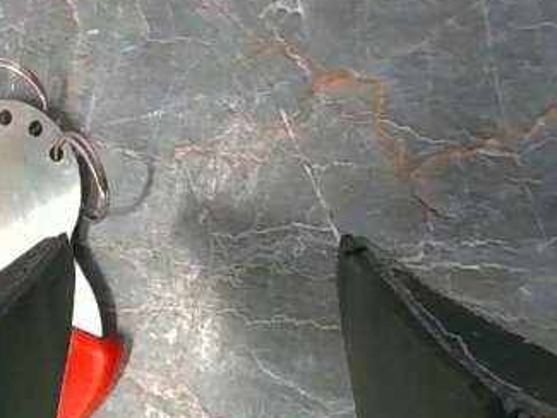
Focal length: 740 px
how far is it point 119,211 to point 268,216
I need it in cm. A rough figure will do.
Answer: ~4 centimeters
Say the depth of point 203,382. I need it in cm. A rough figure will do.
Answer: ~18 centimeters
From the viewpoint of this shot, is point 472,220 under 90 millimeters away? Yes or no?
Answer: No
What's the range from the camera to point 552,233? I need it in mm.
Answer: ~156 millimeters
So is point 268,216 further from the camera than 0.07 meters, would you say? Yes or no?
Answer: Yes
